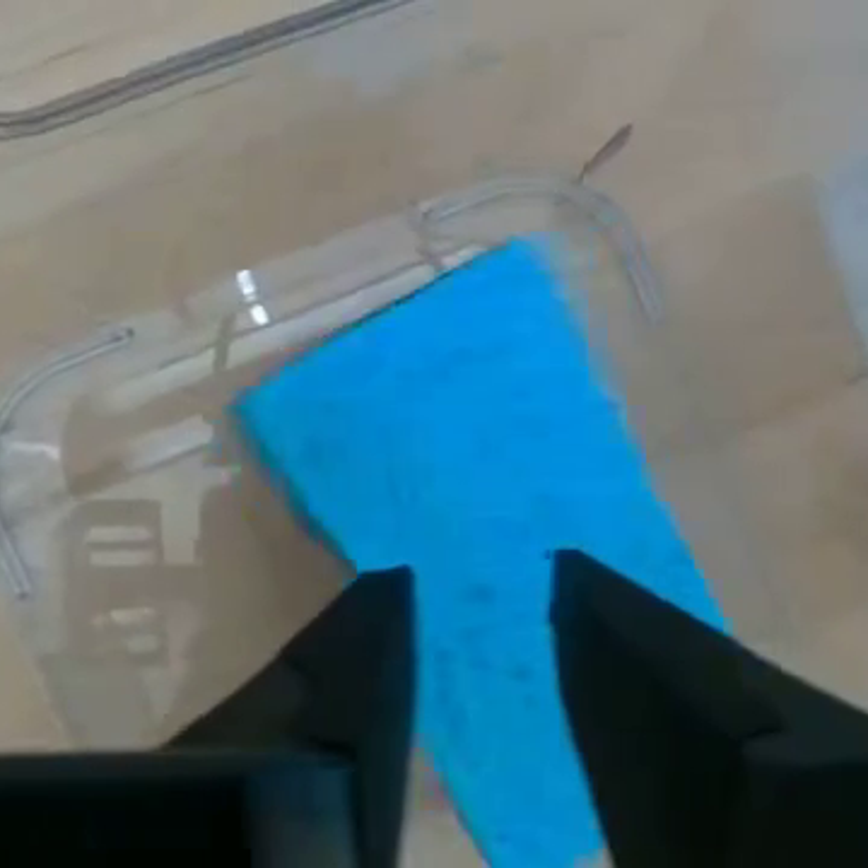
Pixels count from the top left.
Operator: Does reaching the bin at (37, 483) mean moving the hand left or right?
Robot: left
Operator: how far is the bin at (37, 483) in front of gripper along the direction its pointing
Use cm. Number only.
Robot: 4.5
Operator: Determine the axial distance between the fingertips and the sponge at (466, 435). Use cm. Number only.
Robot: 3.6
